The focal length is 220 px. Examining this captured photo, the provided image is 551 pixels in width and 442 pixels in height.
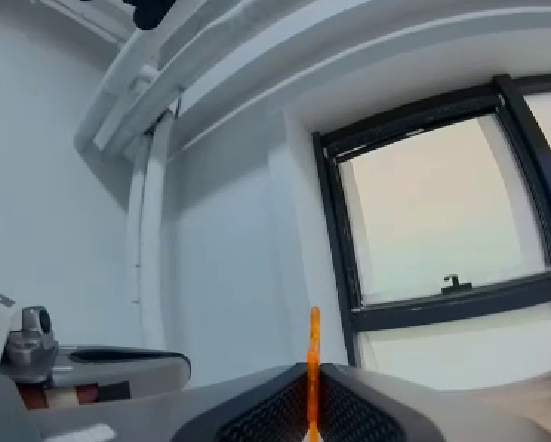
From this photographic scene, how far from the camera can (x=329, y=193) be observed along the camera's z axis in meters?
0.959

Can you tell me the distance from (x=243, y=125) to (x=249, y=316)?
0.820 meters

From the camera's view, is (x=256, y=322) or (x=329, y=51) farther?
(x=329, y=51)

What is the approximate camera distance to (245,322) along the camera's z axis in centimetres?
77.0

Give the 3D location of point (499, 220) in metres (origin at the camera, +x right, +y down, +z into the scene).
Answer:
(0.811, -0.038, 0.578)

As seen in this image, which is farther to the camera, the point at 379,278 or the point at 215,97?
the point at 215,97

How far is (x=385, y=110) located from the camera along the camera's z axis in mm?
910

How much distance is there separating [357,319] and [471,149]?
84.5 cm

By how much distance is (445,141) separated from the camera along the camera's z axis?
76.1 cm

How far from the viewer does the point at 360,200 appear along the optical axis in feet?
3.050

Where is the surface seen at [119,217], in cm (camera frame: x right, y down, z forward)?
(-96.6, -4.9, 130.8)

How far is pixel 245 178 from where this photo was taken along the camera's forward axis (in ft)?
3.050

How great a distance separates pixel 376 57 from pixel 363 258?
782 mm

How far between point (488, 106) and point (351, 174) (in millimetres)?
663

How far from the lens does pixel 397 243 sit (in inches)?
31.23

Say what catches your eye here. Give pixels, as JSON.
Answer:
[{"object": "stick", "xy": [313, 432]}]

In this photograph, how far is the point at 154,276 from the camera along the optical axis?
0.881 m

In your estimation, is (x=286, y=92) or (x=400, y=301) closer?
(x=400, y=301)
